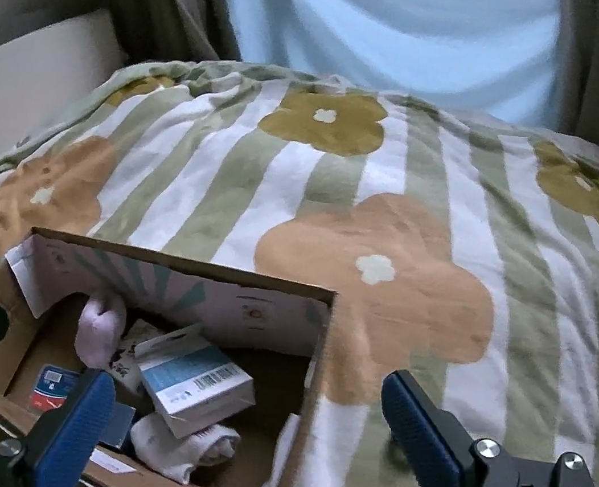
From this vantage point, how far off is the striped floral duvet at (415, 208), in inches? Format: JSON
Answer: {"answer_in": 18.8}
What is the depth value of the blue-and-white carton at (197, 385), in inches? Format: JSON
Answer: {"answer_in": 9.1}
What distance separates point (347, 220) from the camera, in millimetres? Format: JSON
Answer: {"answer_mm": 464}
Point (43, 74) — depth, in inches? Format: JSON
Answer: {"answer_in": 28.1}
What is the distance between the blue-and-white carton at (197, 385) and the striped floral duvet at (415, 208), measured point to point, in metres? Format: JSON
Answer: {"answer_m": 0.377}
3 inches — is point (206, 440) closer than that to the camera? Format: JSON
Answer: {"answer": false}
